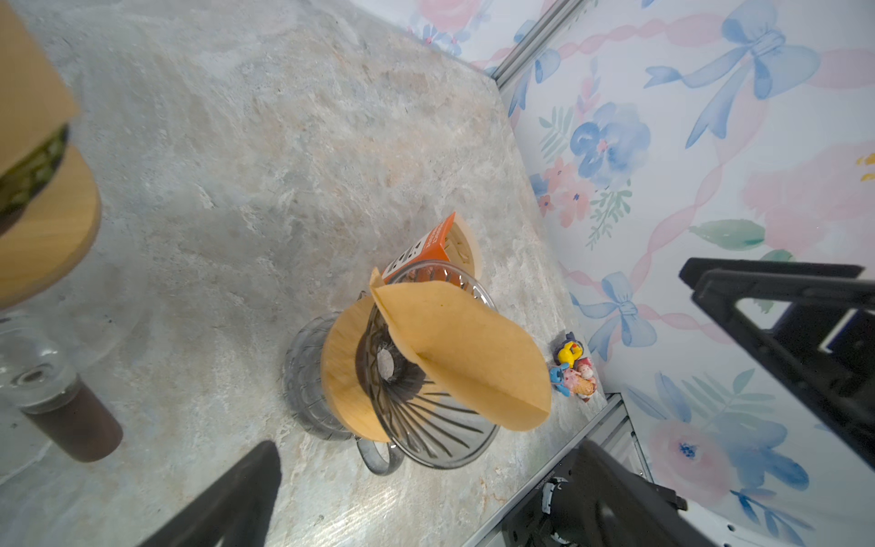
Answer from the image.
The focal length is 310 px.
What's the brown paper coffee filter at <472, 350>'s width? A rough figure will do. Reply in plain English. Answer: 4cm or so.
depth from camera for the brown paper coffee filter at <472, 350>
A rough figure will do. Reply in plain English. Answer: Depth: 14cm.
